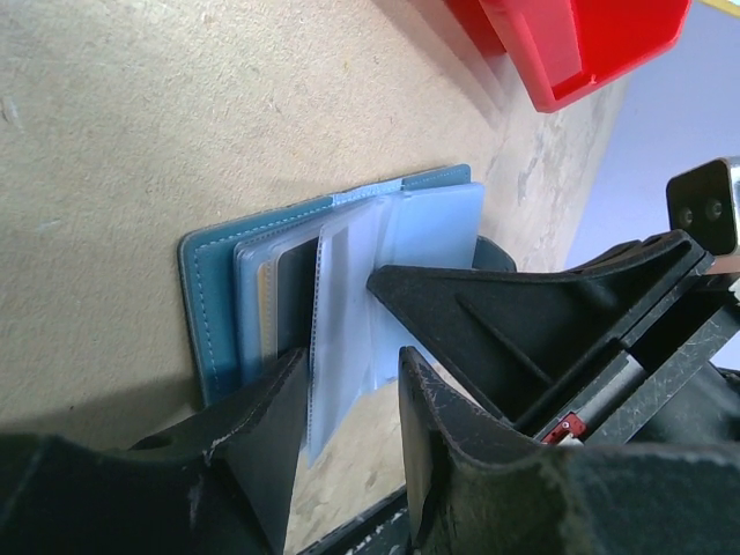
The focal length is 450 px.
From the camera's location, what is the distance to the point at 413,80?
0.178 metres

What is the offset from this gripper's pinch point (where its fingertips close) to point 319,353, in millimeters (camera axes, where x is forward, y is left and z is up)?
(6, 11, 0)

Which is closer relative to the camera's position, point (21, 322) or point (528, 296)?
point (21, 322)

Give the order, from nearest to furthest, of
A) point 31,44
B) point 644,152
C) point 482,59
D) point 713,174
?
1. point 31,44
2. point 713,174
3. point 482,59
4. point 644,152

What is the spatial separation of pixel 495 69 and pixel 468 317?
0.145 m

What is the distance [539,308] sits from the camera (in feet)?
0.574

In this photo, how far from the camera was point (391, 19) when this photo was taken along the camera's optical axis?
15.5 cm

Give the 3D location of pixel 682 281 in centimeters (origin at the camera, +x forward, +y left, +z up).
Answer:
(16.3, -11.2, 0.0)

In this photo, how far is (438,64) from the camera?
0.190 metres

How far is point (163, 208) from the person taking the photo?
106mm

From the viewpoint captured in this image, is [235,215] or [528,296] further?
[528,296]

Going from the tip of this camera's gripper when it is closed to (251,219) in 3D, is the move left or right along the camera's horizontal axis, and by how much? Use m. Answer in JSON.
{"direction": "left", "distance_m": 0.027}

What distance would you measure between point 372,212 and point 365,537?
0.235 m

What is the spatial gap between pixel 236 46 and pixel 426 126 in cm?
10.6

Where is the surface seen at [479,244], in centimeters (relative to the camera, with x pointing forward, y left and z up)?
(24.4, -5.6, 2.0)

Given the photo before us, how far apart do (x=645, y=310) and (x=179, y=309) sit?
0.156m

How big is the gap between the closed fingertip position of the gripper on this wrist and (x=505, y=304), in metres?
0.067

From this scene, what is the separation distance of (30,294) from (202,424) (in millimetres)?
45

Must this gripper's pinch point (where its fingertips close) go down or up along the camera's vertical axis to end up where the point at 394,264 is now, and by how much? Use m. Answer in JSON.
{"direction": "up", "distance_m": 0.032}

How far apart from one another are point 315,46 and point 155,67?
0.051 metres

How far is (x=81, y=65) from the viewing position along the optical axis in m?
0.083

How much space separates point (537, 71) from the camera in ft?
0.645

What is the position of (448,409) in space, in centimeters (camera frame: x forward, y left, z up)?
(9.0, -1.5, -2.6)

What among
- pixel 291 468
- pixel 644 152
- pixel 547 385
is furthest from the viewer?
pixel 644 152

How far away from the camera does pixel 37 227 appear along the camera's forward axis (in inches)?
3.37

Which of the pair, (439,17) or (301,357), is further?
(439,17)

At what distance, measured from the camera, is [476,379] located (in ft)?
0.568
